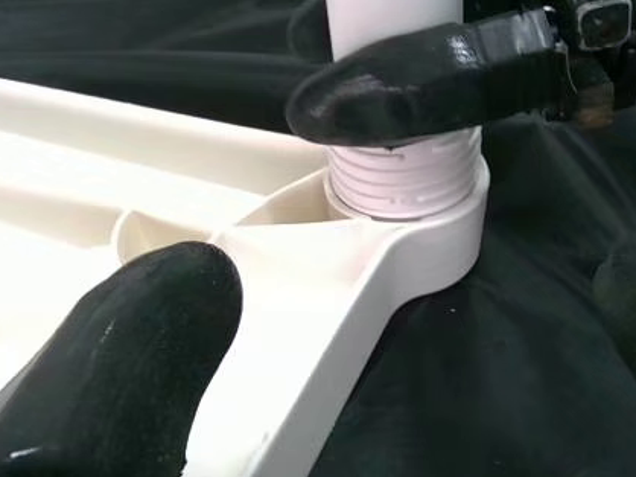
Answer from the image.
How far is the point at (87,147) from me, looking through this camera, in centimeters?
27.4 centimeters
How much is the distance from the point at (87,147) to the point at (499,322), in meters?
0.187 meters
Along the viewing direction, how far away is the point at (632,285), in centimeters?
8.7 centimeters
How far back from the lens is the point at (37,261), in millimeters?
244 millimeters
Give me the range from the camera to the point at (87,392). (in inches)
2.5 inches
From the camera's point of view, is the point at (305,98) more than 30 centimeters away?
No
